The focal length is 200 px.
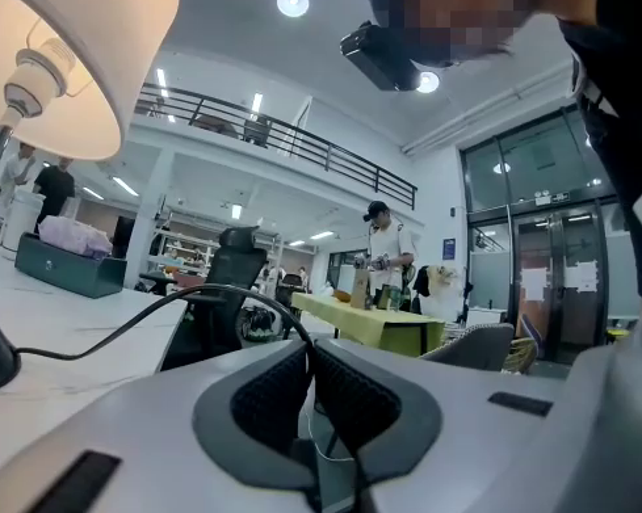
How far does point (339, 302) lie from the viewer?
160.7 cm

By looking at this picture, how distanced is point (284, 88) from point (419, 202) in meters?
4.60

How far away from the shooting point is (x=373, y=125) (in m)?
4.29

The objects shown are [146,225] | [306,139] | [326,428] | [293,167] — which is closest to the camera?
[326,428]

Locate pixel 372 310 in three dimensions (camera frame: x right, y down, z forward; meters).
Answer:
(0.364, 0.383, 1.379)

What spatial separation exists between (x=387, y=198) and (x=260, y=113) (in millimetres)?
3129

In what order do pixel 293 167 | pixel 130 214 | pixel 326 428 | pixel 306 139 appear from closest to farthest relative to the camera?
pixel 326 428, pixel 293 167, pixel 306 139, pixel 130 214

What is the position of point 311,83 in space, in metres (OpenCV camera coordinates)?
(-0.148, -3.784, 3.452)

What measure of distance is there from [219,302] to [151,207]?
2469 millimetres

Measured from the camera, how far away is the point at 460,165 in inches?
155.08

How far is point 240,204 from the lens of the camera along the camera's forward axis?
4467 millimetres

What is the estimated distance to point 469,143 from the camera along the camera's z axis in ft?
12.26

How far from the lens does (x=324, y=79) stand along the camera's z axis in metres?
3.54

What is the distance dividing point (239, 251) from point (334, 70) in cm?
502.1

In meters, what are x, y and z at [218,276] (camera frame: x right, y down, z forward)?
(-0.642, 0.130, 1.158)

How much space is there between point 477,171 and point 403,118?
8.119 feet

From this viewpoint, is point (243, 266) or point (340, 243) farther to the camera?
point (340, 243)

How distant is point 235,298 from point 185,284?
8.897ft

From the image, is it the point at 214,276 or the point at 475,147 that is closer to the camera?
the point at 214,276

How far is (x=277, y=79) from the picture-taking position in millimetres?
3210

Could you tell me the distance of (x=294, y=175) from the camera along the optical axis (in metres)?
3.13

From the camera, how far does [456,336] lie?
8.633 feet

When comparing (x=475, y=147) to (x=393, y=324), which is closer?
(x=393, y=324)
